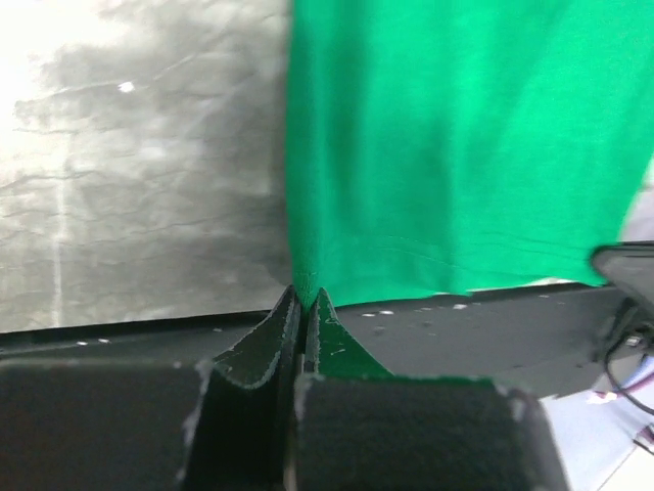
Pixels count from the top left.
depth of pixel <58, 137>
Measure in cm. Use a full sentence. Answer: From the viewpoint of this photo, pixel <58, 137> is 10.7 centimeters away.
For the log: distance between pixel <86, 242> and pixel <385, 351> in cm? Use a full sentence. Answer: The 3D distance between pixel <86, 242> and pixel <385, 351> comes to 15.3 centimeters.
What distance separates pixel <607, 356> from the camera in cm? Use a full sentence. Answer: In camera coordinates, pixel <607, 356> has a depth of 35.7 centimeters.
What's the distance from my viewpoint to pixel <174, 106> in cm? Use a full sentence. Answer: Seen from the camera, pixel <174, 106> lies at a depth of 11.6 centimeters.
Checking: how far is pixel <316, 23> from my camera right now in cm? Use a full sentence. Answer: In this image, the depth of pixel <316, 23> is roughly 12.0 centimeters.
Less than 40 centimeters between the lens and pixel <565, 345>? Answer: yes
